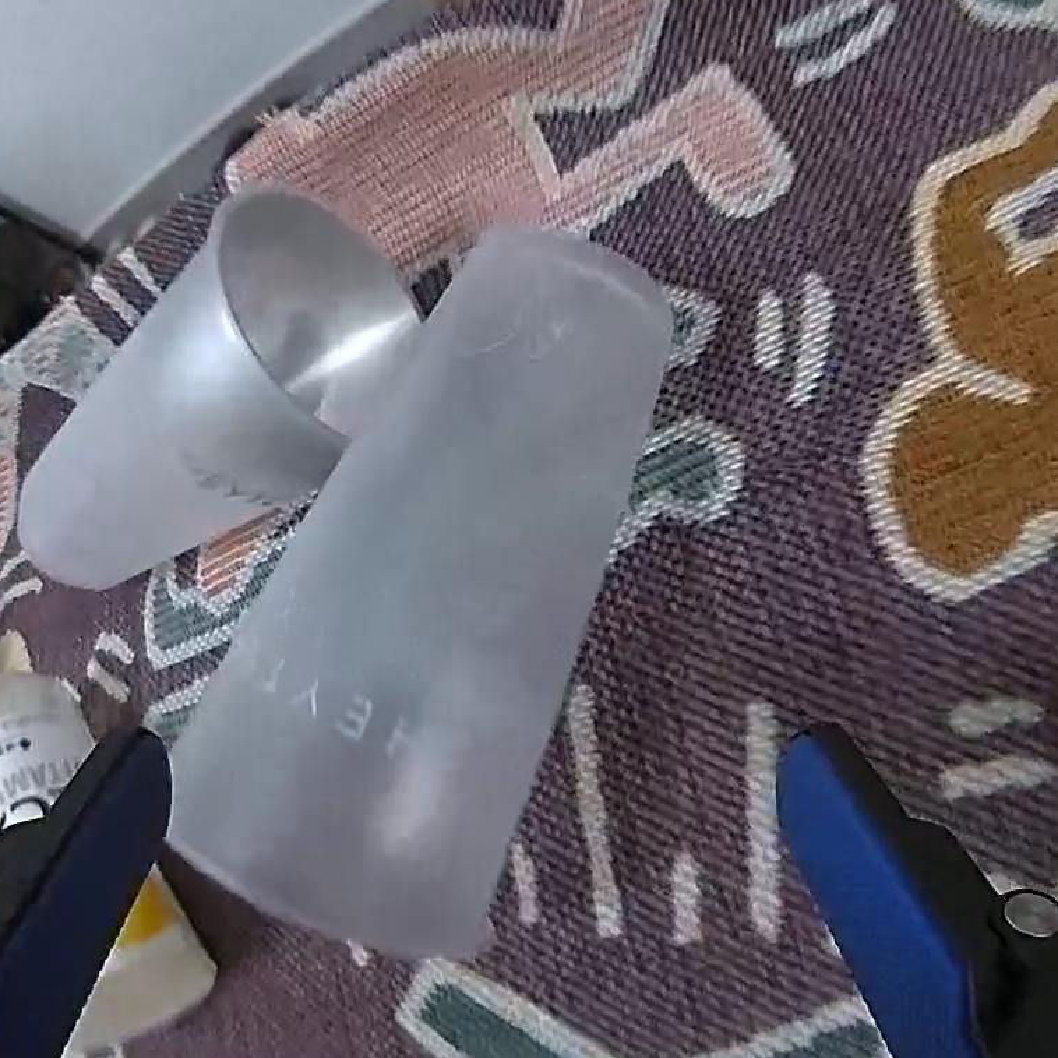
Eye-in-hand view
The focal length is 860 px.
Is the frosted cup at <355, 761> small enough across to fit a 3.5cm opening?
No.
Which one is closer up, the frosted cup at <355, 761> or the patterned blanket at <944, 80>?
The frosted cup.
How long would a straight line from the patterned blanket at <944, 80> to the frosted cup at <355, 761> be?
About 22.9cm.
